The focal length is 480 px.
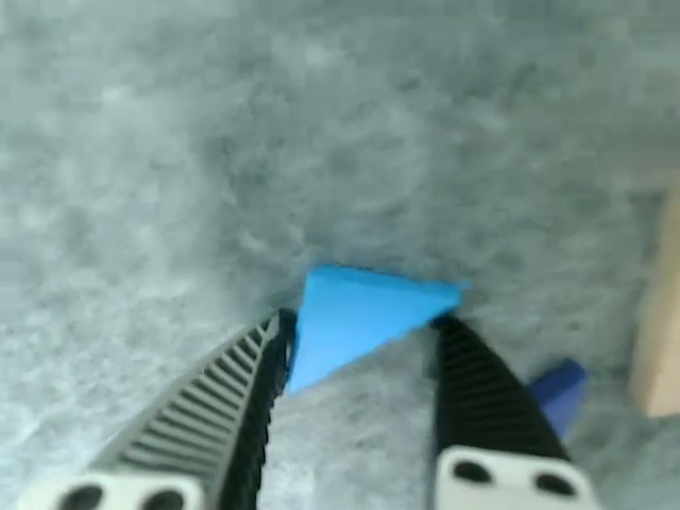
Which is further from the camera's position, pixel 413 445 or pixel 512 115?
pixel 413 445

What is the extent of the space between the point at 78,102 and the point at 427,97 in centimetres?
6.5

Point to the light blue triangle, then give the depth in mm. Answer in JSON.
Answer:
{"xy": [356, 319], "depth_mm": 114}

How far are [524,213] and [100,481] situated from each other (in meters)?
0.093

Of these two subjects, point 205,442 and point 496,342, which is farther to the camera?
point 496,342

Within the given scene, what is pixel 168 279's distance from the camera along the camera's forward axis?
0.353 ft

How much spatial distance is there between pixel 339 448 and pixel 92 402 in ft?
0.217

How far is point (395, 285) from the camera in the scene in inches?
4.35

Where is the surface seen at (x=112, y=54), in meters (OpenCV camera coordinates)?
(-0.040, -0.036, 0.085)

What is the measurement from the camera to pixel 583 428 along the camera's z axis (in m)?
0.137

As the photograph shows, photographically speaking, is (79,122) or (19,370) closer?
(79,122)

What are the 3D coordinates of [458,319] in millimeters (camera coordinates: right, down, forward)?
(29, 16, 118)

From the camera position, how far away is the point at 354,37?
0.086 metres

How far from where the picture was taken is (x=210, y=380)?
9.7 cm

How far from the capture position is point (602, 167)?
10.0cm

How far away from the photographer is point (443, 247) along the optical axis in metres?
0.107

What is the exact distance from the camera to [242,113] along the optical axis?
0.300 ft

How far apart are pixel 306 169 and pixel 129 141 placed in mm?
34
